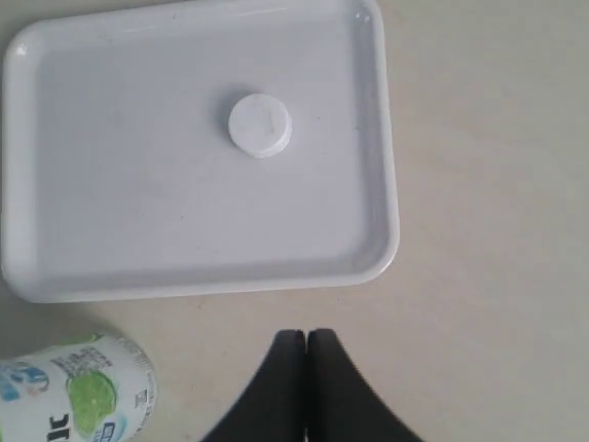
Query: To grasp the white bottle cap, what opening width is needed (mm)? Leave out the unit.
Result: 42
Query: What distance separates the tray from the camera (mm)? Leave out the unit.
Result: 344
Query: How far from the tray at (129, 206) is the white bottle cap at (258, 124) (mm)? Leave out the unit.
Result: 104
